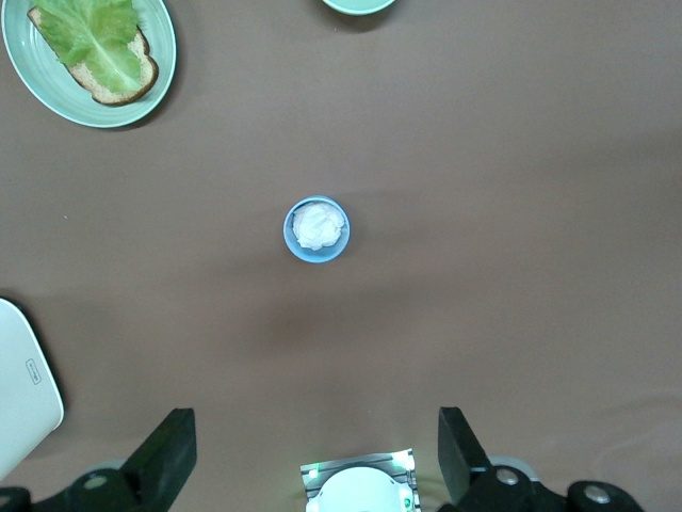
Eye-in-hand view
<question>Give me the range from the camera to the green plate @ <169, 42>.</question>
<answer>The camera is 511 millimeters from the green plate @ <169, 42>.</answer>
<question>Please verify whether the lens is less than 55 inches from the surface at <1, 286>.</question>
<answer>Yes.</answer>
